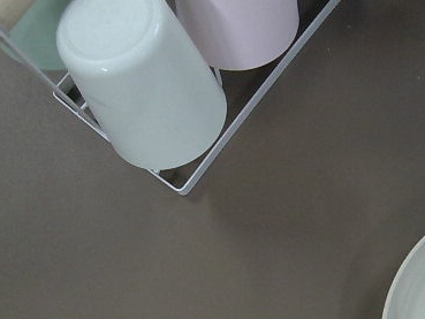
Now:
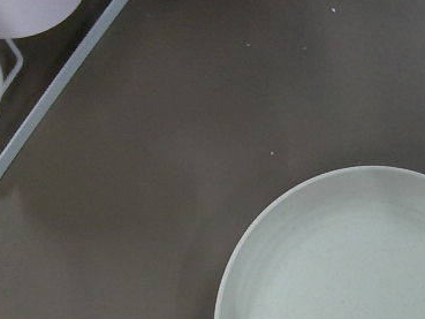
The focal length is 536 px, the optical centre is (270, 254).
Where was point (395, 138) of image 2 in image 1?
out of view
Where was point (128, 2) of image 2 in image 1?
[313, 38]
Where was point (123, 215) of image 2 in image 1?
[298, 225]
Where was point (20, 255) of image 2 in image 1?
[208, 253]
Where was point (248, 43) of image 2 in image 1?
[418, 76]
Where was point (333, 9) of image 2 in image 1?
out of view
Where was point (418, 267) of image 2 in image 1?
out of view
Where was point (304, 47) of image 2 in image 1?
out of view
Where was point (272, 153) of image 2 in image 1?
out of view
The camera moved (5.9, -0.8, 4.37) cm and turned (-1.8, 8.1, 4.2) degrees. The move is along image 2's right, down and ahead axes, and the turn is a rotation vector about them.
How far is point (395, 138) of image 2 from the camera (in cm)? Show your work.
Same point in image 1: out of view, so can't triangulate
Depth ≈ 37.0 cm
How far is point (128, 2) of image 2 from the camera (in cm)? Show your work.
Same point in image 1: (313, 38)
Lens distortion: small
With the camera's turn undone = (313, 38) rotated by (1.8, -8.1, -4.2) degrees = (220, 18)
Parallax in x = 220 - 128 = 92 px
Pixels from centre = 220 - 270 = -50 px
Depth = (focal length * move right - pixels from centre * move ahead) / parallax = (536 * 5.9 - (-50) * 4.37) / 92 = (3162.4 - (-218.5)) / 92 = 3380.9 / 92 = 36.7 cm
